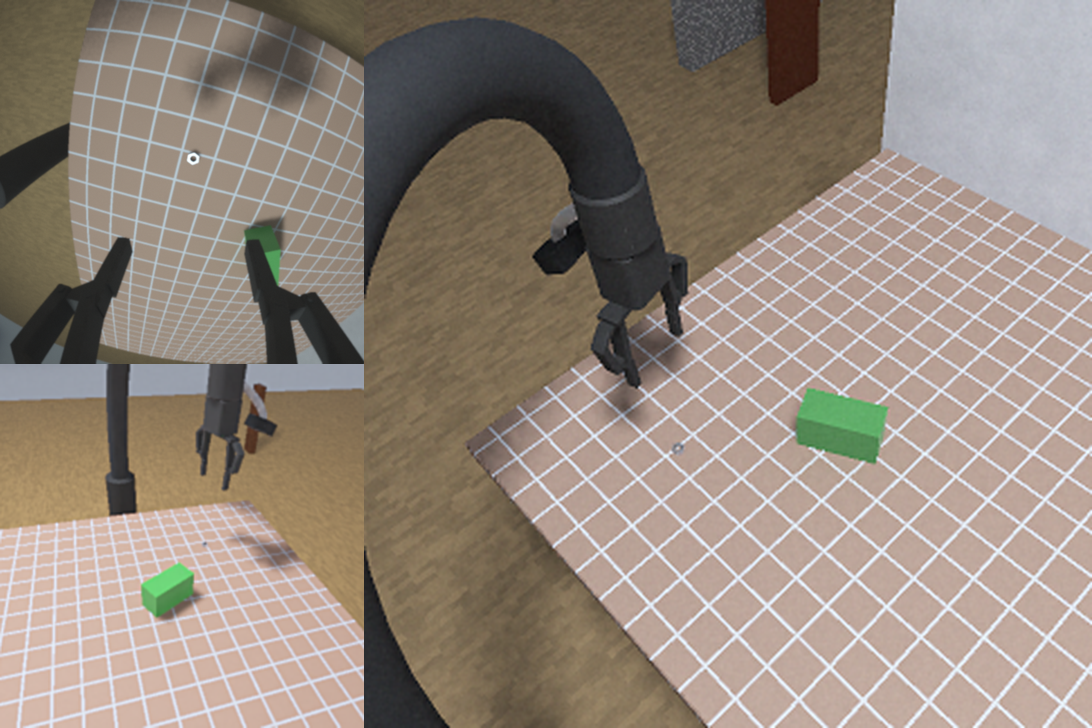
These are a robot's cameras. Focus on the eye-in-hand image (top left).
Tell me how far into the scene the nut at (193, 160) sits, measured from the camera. about 10.4 inches
